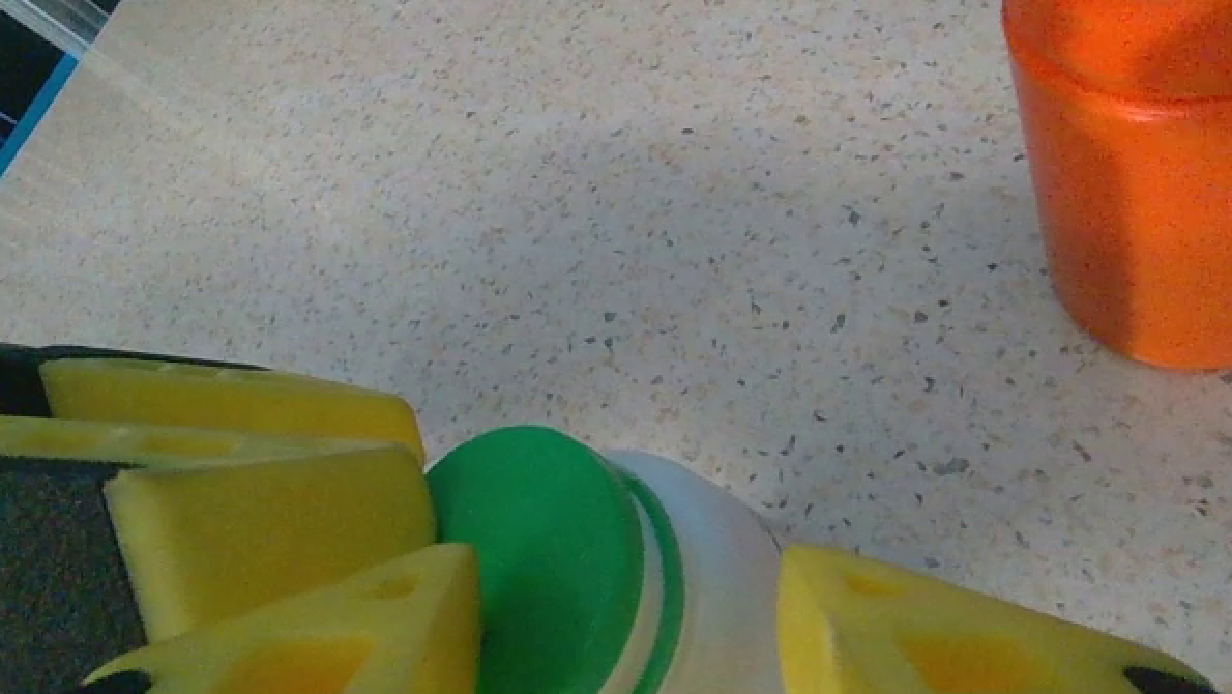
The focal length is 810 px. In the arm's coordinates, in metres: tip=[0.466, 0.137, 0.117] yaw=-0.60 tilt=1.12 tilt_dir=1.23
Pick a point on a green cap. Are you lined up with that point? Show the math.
Green cap: at (522, 494)
Going straight down, the gripper lands at: (627, 587)
Gap right in the image: about -0.013 m
Gap up in the image: about 0.013 m
Image right, in the arm's axes = (cos(yaw), sin(yaw)) = (cos(-0.60), sin(-0.60)) = (0.825, -0.565)
Image up, in the arm's axes = (-sin(yaw), cos(yaw)) = (0.565, 0.825)
Move = gap right * image right + gap up * image up = -0.013 * (0.825, -0.565) + 0.013 * (0.565, 0.825) = (-0.003, 0.018) m
New position = tip + move = (0.466, 0.137) + (-0.003, 0.018) = (0.463, 0.155) m
Length of the move = sqrt((-0.003)^2 + 0.018^2) = 0.018 m
Lined up (within 0.02 m)? 0.018 < 0.02, so yes
